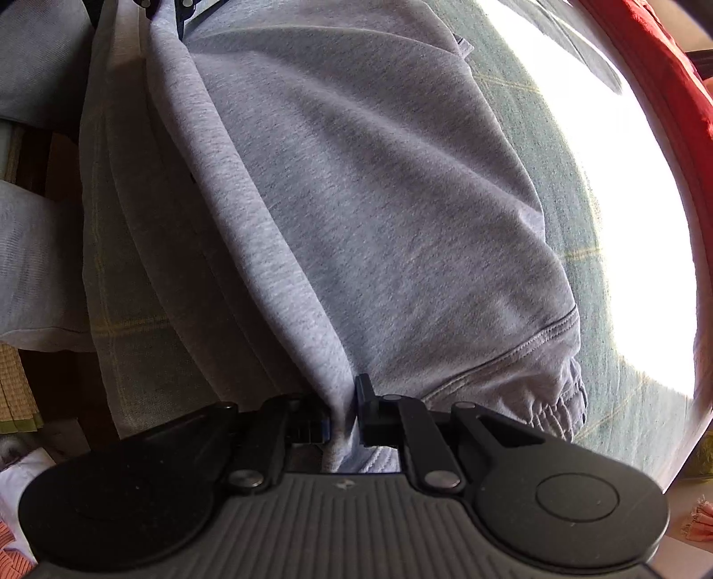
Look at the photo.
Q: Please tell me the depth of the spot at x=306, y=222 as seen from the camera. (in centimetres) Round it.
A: The spot at x=306, y=222 sits about 13 centimetres away.
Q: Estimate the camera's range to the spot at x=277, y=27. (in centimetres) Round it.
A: Roughly 12 centimetres from the viewpoint.
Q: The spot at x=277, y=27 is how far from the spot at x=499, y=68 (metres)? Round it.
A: My estimate is 0.21 metres.
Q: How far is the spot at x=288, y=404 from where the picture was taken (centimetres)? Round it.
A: That's 9 centimetres.
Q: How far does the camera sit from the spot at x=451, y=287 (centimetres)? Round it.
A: Roughly 14 centimetres from the viewpoint.
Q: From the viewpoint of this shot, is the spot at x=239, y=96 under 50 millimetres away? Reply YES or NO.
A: NO
